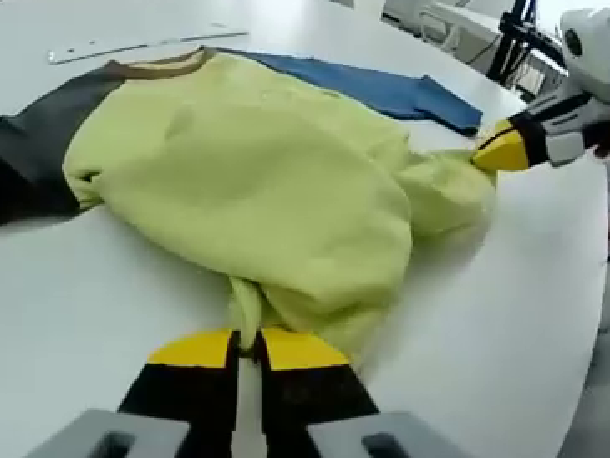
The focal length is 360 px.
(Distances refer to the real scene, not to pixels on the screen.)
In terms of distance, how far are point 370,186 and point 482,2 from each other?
4942 mm

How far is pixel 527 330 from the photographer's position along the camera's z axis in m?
0.199

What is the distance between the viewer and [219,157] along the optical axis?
15.6 centimetres

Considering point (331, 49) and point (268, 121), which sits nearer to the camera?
point (268, 121)

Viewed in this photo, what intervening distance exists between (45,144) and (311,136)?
0.194 metres

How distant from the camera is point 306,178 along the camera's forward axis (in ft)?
0.512

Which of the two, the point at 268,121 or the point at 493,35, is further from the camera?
the point at 493,35

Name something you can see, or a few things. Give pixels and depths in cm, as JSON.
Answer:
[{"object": "thin pale strip", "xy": [144, 45], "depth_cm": 36.6}]

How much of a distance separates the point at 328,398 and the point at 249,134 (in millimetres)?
120

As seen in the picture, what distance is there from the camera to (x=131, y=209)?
16.3 cm

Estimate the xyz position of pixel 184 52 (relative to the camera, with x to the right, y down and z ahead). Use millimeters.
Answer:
(-141, -212, 370)

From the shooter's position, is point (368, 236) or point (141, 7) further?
point (141, 7)

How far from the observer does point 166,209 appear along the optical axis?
0.158 meters

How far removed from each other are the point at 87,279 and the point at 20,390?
0.226 feet

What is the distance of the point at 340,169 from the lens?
15.9cm

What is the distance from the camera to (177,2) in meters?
0.547

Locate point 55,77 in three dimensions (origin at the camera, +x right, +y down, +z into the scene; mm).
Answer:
(-256, -154, 275)

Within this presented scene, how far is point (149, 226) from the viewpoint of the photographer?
0.519ft
